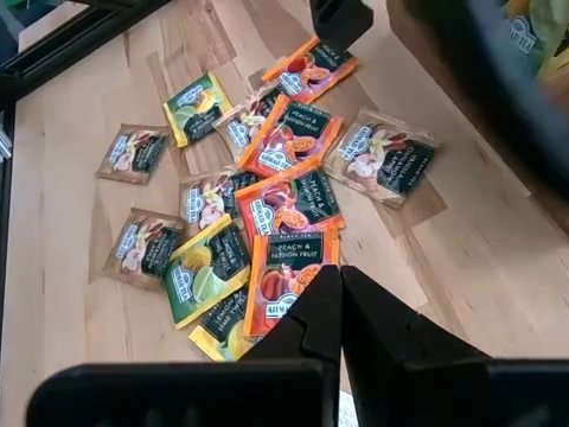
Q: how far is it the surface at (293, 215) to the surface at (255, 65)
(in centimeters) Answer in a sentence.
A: A string stretched from the surface at (293, 215) to the surface at (255, 65) would measure 18.5 cm.
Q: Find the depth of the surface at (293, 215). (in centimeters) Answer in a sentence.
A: The camera sees the surface at (293, 215) at a depth of 29.9 cm.
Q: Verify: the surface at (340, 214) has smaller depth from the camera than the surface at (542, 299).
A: No.
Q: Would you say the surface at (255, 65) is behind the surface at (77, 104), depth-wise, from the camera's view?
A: No.
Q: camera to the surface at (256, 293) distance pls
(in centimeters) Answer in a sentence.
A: The surface at (256, 293) appears at a camera distance of 27.9 cm.
